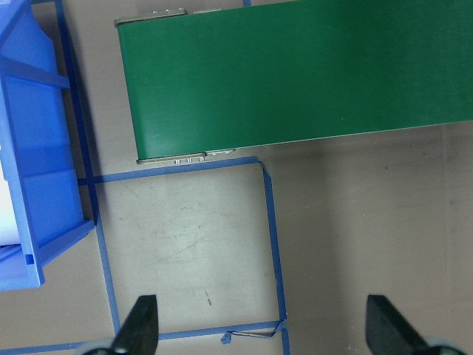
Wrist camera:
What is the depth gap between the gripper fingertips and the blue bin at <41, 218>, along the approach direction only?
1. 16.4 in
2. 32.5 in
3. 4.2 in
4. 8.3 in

4

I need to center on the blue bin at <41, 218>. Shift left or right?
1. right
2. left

2

